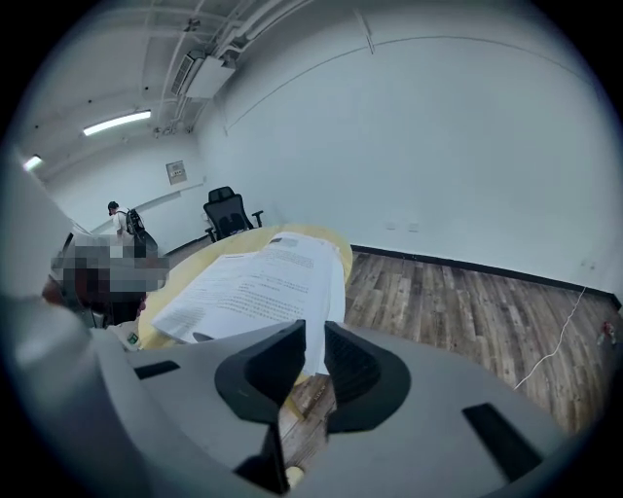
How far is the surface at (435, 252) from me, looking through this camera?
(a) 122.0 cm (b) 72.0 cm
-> (a) 122.0 cm
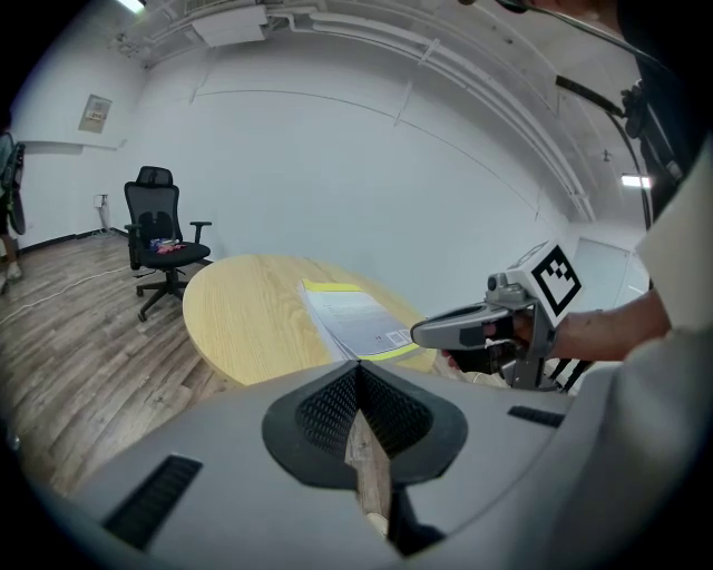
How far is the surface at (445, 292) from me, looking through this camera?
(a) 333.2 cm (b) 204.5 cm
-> (b) 204.5 cm
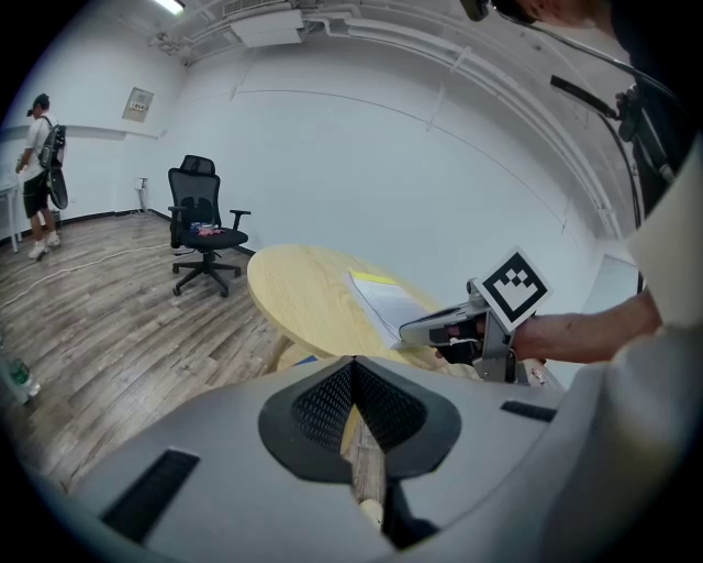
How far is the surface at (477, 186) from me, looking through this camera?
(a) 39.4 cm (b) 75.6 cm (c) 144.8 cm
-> (c) 144.8 cm
